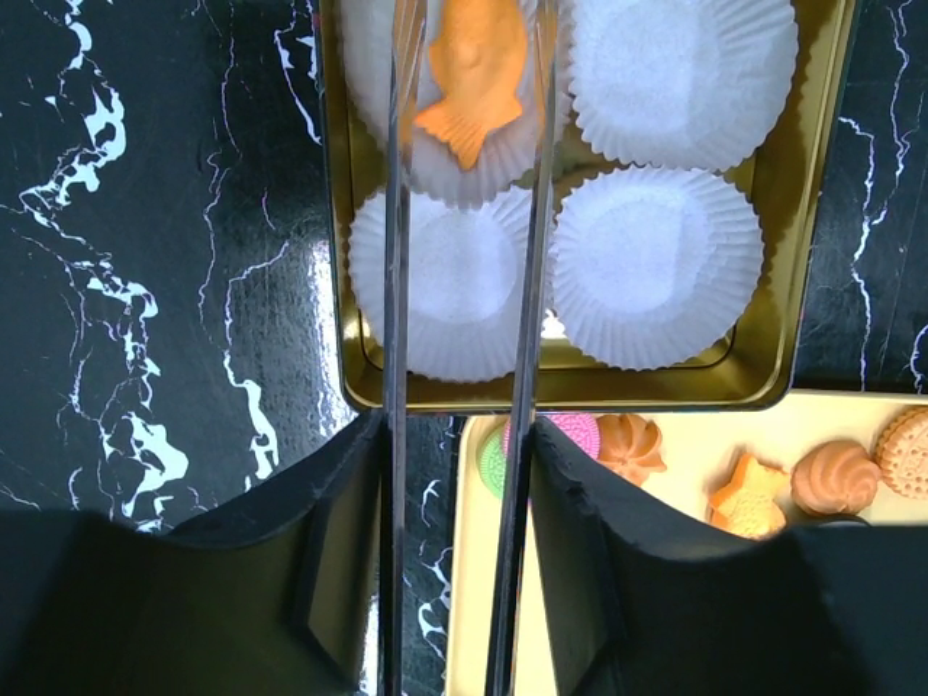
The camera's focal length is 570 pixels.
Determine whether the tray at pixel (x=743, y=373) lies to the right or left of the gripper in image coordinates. right
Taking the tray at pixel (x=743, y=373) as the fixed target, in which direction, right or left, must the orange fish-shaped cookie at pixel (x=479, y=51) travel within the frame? right
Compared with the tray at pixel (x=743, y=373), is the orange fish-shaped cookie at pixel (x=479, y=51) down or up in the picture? up
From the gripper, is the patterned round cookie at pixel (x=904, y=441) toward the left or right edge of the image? right
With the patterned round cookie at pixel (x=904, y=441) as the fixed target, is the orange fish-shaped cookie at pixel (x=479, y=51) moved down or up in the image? down
